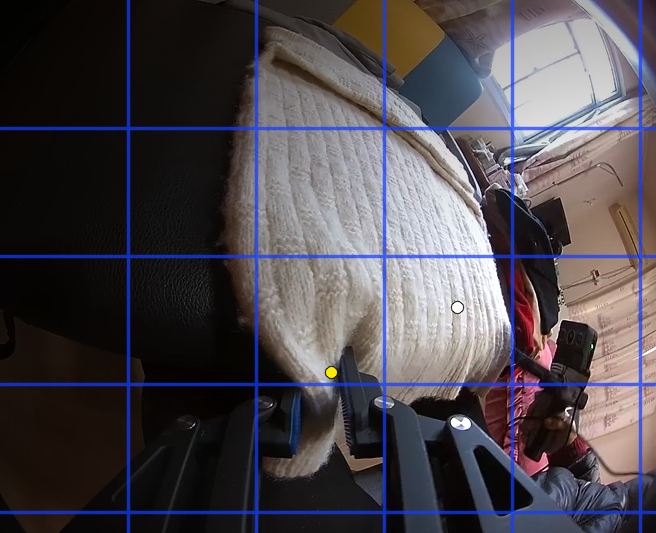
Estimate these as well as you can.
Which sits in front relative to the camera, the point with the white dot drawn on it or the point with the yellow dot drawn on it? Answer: The point with the yellow dot drawn on it
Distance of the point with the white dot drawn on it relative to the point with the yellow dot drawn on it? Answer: Approx. 6.7 in
